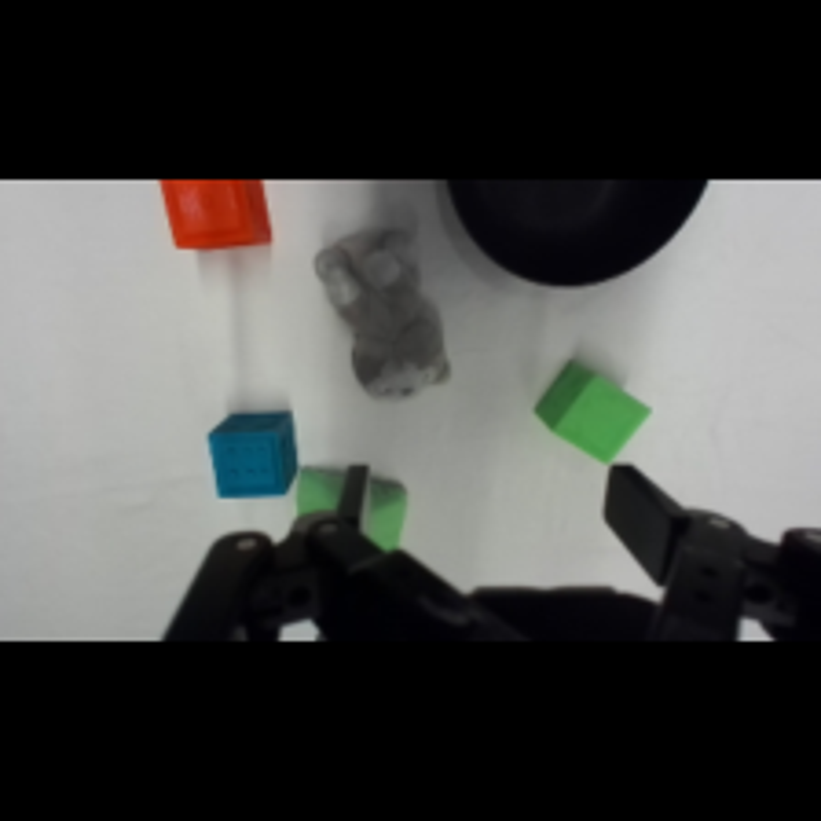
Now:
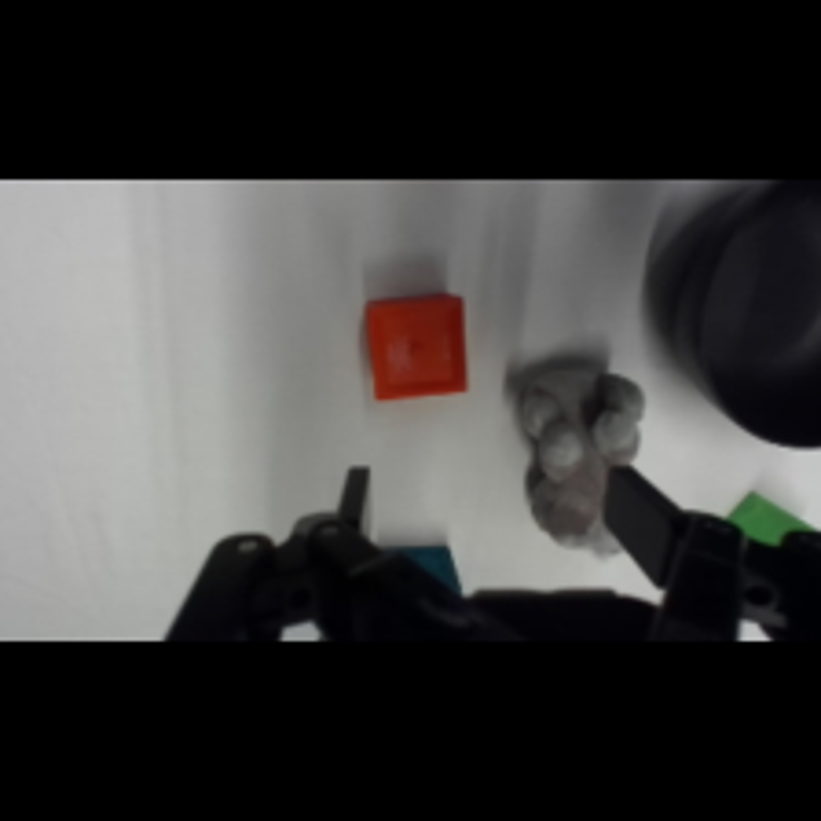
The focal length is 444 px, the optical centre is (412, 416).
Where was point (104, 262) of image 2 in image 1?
out of view
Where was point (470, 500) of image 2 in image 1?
[307, 367]
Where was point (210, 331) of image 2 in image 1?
[59, 207]
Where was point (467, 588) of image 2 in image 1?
[315, 454]
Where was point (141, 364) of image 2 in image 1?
[4, 238]
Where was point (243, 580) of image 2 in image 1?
on the gripper
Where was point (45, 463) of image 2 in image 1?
out of view
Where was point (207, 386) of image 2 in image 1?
[62, 258]
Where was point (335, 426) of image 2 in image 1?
[177, 296]
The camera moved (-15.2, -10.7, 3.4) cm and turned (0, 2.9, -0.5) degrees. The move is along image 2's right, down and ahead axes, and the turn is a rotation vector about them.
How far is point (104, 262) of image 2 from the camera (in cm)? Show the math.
Same point in image 1: out of view, so can't triangulate
Depth by eye: about 27.5 cm
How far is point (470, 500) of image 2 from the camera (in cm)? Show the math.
Same point in image 1: (307, 367)
Lens distortion: small
Corrected for the turn = (307, 367) rotated by (0, -2.9, 0.5) degrees = (283, 365)
Shift in x = 283 - 470 = -187 px
Pixels from centre = 283 - 412 = -129 px
Depth = (focal length * move right - pixels from centre * move ahead) / shift = (444 * (-15.2) - (-129) * 3.4) / (-187) = (-6748.8 - (-438.6)) / (-187) = -6310.2 / (-187) = 33.7 cm
